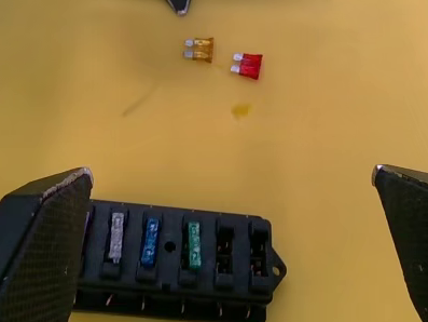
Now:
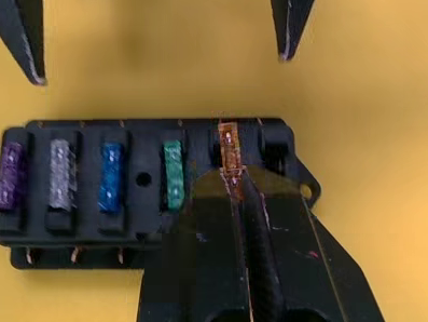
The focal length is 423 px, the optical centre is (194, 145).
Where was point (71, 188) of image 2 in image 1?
[121, 247]
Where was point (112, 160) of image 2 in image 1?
[152, 230]
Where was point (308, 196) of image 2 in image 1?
[277, 273]
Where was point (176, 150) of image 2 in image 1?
[195, 228]
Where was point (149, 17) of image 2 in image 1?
[172, 136]
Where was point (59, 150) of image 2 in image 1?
[117, 219]
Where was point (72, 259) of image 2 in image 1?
[106, 303]
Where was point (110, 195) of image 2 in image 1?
[150, 253]
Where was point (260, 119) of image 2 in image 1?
[248, 216]
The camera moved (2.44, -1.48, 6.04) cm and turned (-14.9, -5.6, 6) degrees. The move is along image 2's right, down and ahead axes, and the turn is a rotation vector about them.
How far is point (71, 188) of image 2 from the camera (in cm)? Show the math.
Match in image 1: (121, 247)
Lens distortion: small
With the camera's turn undone = (121, 247) rotated by (14.9, 5.6, -6) degrees = (170, 139)
Disparity in x = 170 - 71 = 99 px
Pixels from centre = 170 - 194 = -24 px
Depth = (focal length * move right - pixels from centre * move ahead) / disparity = (423 * 2.44 - (-24) * 6.04) / 99 = (1032.12 - (-144.96)) / 99 = 1177.08 / 99 = 11.9 cm
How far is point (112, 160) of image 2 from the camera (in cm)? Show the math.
Match in image 1: (152, 230)
Lens distortion: small
With the camera's turn undone = (152, 230) rotated by (14.9, 5.6, -6) degrees = (197, 121)
Disparity in x = 197 - 112 = 85 px
Pixels from centre = 197 - 194 = 3 px
Depth = (focal length * move right - pixels from centre * move ahead) / disparity = (423 * 2.44 - 3 * 6.04) / 85 = (1032.12 - 18.12) / 85 = 1014 / 85 = 11.9 cm
